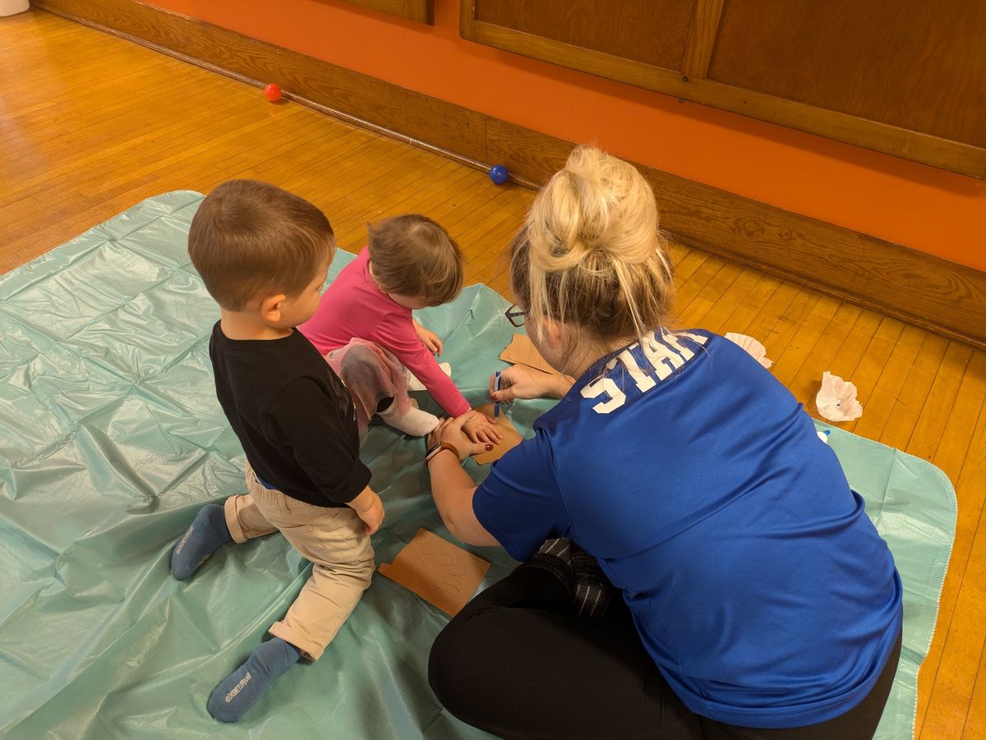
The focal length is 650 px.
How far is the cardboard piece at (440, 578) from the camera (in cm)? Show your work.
Opposite edges: (401, 549), (474, 594)
Physical span ≈ 18.3 cm
Span in pixels = sqrt((474 - 401)^2 + (594 - 549)^2) = 86 px
Distance from the camera = focal length * physical span / span in pixels = 650 * 18.3 / 86 = 138.3 cm
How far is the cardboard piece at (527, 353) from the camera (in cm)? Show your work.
Opposite edges: (499, 358), (556, 371)
Physical span ≈ 17.0 cm
Span in pixels = sqrt((556 - 499)^2 + (371 - 358)^2) = 58 px
Distance from the camera = focal length * physical span / span in pixels = 650 * 17.0 / 58 = 190.5 cm
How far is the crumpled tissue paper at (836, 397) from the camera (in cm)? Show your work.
Opposite edges: (829, 372), (829, 421)
Physical span ≈ 14.0 cm
Span in pixels = 421 - 372 = 49 px
Distance from the camera = focal length * physical span / span in pixels = 650 * 14.0 / 49 = 185.7 cm
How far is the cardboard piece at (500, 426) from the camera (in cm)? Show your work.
Opposite edges: (490, 402), (490, 463)
Physical span ≈ 15.8 cm
Span in pixels = 463 - 402 = 61 px
Distance from the camera = focal length * physical span / span in pixels = 650 * 15.8 / 61 = 168.4 cm
